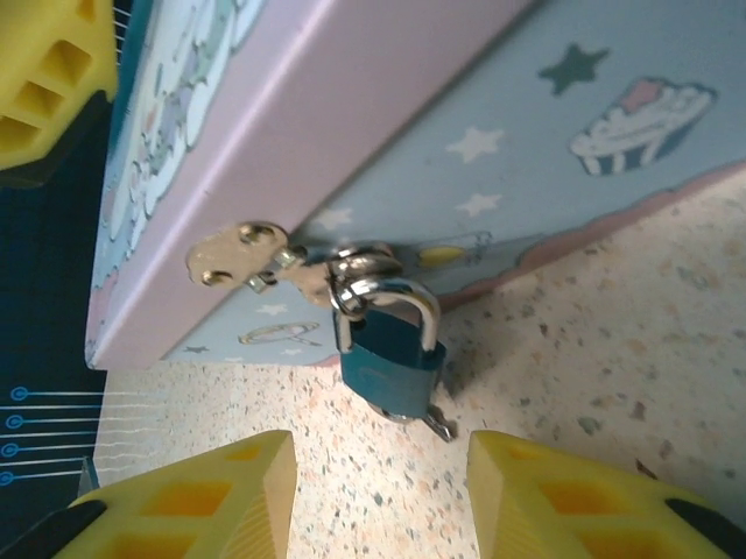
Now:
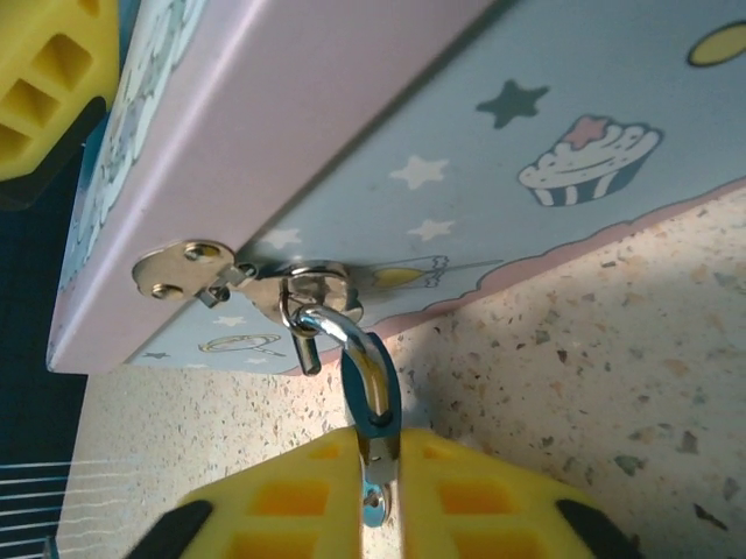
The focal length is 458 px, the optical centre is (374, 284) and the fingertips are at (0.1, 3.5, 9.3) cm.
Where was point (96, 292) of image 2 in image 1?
[148, 282]
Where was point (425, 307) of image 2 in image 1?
[464, 287]
